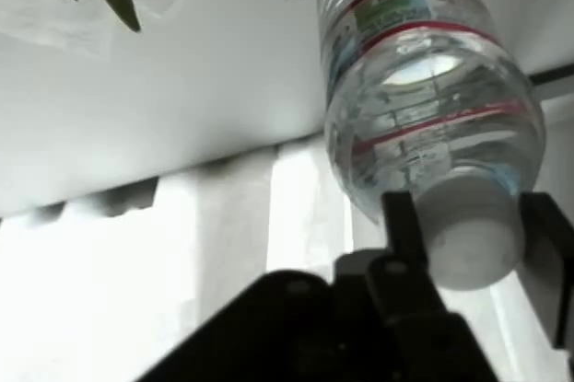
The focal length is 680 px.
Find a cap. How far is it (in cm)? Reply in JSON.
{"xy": [467, 210], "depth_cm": 15.7}
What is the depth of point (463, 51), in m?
0.19
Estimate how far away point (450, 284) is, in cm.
16.3
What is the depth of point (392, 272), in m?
0.12
